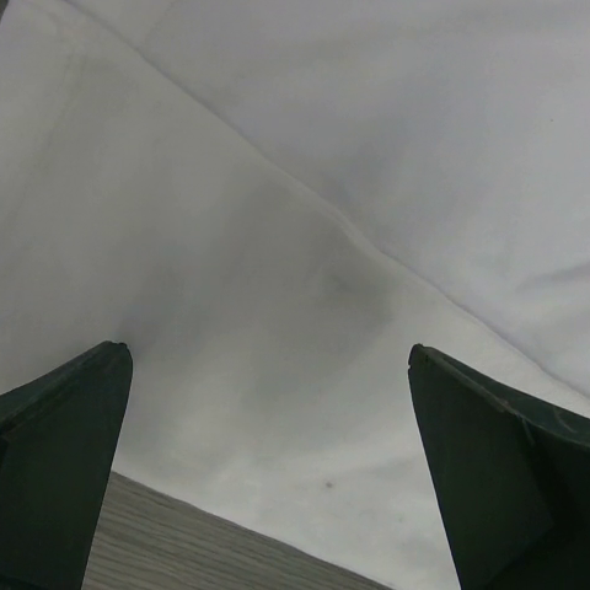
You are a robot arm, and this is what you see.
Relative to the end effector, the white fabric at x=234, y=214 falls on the left.
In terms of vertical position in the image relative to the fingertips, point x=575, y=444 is further down.
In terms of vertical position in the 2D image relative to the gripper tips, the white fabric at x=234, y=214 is further up.
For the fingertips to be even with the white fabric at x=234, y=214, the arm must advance 3.7 cm.
